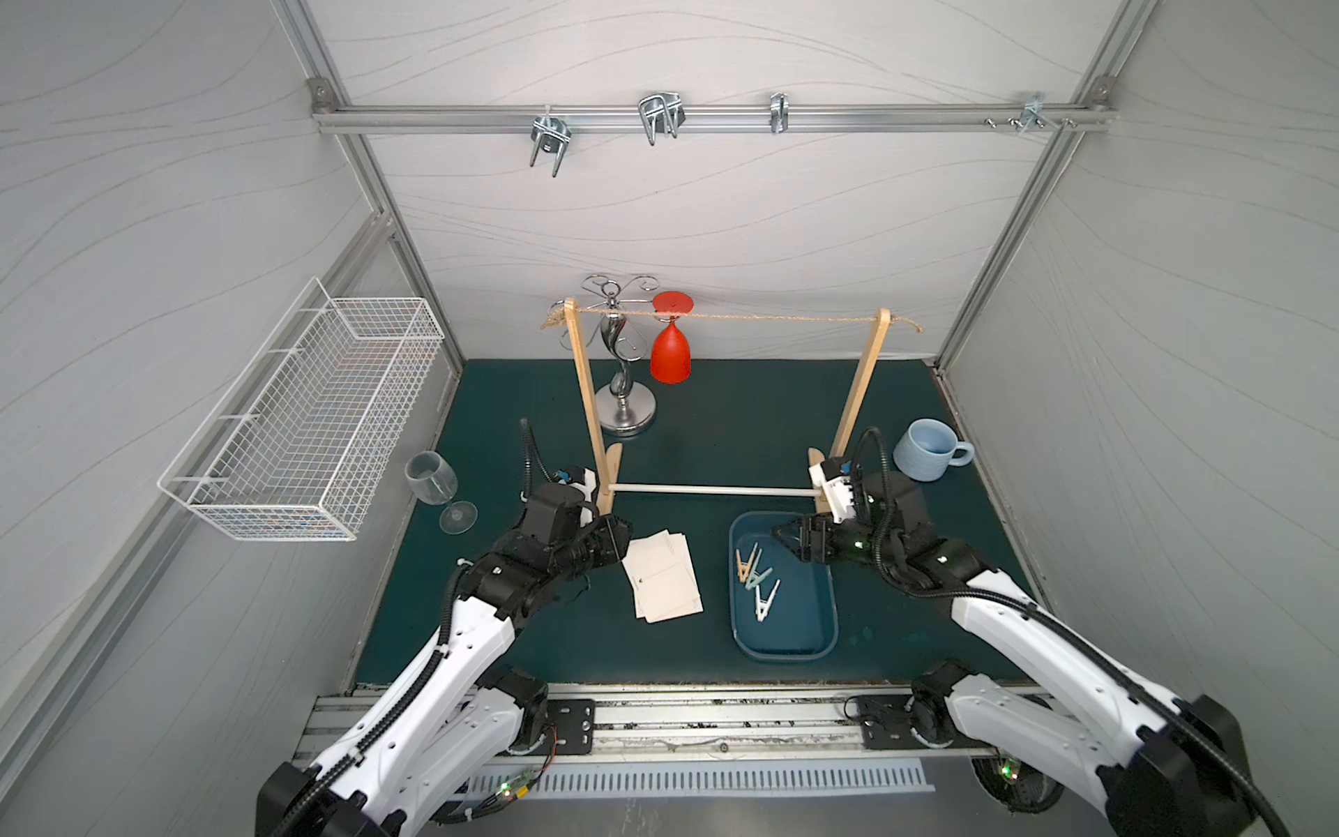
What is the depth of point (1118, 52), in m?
0.762
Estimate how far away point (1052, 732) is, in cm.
52.9
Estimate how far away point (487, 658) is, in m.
0.508
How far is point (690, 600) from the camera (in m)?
0.874
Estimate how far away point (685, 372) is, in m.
1.034
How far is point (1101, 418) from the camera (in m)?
0.818
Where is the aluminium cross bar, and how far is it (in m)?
(657, 113), 0.785 m
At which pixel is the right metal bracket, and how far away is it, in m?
(1033, 116), 0.793 m
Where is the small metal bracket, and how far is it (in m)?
(778, 117), 0.800 m
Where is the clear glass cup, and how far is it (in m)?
(433, 481), 0.882 m
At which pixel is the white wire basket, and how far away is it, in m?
(331, 394), 0.751 m
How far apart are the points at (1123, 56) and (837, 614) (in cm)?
94.9
